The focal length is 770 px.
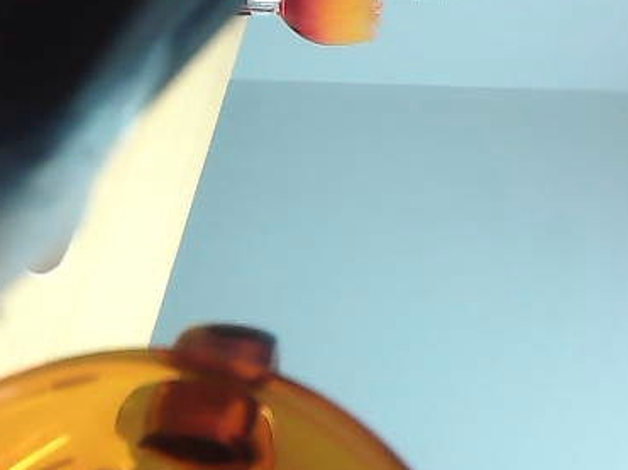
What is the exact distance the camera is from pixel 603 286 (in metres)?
1.95

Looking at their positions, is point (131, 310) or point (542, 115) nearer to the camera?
point (131, 310)

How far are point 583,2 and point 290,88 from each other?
895 millimetres

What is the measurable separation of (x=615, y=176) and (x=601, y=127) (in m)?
0.19

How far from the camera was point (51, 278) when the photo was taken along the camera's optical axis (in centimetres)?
56.8

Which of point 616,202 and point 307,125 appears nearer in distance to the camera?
point 616,202

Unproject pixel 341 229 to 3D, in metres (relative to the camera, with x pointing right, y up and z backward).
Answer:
(0.075, 0.016, -2.167)

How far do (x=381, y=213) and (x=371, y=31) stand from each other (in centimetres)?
135.2

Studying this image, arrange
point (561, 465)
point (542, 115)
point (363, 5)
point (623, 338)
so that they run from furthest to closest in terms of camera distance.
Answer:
point (542, 115)
point (623, 338)
point (561, 465)
point (363, 5)

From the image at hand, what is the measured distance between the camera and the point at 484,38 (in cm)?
227.4

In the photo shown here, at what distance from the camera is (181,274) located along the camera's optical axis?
212.3cm

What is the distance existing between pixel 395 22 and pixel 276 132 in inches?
18.86

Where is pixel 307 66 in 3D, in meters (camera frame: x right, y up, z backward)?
(-0.023, 0.540, -2.497)

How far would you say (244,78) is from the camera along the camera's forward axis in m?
2.60

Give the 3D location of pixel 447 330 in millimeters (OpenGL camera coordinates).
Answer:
(327, -236, -1929)

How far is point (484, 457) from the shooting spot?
1727 millimetres

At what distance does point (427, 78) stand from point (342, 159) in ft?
1.22

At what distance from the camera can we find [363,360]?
1.91 meters

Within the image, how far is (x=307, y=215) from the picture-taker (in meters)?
2.21

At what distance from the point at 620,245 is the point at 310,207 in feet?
2.65

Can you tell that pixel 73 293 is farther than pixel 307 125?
No

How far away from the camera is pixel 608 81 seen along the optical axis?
2285 millimetres

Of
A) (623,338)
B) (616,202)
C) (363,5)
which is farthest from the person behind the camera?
(616,202)
